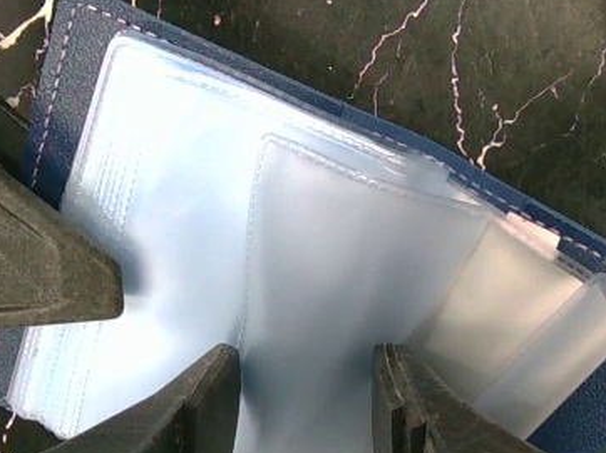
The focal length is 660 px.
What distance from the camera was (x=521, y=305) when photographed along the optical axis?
126 mm

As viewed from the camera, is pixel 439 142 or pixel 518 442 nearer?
pixel 518 442

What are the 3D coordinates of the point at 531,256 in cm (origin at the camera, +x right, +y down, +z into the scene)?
(4.4, 0.6, 12.3)

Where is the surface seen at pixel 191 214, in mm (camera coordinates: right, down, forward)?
(-22, -2, 136)

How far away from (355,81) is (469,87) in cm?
2.5

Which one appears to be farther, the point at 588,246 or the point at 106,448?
the point at 588,246

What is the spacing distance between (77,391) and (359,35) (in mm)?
102

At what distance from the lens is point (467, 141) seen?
5.36 inches

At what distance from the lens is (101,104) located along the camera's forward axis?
13.7 centimetres

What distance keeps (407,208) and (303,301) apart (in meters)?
0.029

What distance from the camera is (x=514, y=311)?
126 mm

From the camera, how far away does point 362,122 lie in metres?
0.128

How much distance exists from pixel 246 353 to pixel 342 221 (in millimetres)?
36

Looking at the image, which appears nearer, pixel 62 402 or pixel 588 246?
pixel 588 246

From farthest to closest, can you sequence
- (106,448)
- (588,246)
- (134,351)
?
(134,351)
(588,246)
(106,448)

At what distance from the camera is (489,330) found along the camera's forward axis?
0.423ft

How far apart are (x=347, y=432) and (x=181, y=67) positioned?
0.278 ft

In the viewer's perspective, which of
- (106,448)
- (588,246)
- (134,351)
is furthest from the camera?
(134,351)

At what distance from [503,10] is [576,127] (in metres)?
0.027

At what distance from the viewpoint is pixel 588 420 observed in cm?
12.8

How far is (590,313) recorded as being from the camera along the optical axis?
120 millimetres

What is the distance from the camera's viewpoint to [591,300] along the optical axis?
0.392 feet

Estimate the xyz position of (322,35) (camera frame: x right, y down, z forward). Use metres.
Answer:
(0.004, -0.041, 0.147)
